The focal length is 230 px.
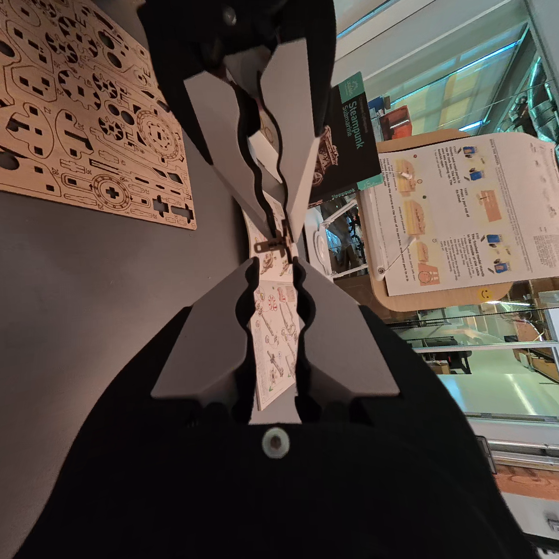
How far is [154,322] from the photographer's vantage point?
0.18 metres

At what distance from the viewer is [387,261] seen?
43.4 centimetres

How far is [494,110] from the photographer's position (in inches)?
151.28

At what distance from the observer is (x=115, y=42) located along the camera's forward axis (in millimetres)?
188

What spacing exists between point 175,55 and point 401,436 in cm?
17.9

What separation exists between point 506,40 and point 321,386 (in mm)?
4918

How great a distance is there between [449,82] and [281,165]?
4.92 m

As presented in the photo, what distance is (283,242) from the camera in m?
0.15

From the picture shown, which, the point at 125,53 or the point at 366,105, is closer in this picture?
the point at 125,53

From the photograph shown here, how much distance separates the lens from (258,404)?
0.27 meters

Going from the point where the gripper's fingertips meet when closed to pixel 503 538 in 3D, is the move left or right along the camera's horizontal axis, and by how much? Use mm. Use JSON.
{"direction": "right", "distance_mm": 41}

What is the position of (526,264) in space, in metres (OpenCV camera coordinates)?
(0.429, -0.025, 0.406)

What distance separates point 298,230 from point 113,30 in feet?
0.74

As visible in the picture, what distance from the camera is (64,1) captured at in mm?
159

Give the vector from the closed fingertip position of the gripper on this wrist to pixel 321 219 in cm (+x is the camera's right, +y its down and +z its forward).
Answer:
(11.9, -15.2, 49.6)

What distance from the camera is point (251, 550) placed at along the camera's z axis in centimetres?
3.7

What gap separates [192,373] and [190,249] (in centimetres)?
17.2

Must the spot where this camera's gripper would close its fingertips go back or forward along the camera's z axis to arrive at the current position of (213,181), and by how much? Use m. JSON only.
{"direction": "forward", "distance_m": 0.116}

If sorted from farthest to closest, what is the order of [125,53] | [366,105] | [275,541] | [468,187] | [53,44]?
[468,187]
[366,105]
[125,53]
[53,44]
[275,541]

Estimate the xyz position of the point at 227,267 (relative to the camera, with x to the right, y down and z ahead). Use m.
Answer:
(-0.059, -0.013, 0.263)

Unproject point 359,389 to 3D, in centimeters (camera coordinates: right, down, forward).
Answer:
(2.2, 3.0, 6.5)

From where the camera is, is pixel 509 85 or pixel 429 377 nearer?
pixel 429 377

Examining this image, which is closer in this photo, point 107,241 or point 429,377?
point 429,377

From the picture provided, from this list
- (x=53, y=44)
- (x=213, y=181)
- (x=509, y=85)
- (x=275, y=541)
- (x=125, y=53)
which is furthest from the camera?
(x=509, y=85)

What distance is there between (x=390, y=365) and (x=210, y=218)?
231 millimetres

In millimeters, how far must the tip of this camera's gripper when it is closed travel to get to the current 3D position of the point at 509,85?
5342

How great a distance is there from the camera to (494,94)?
3.64 m
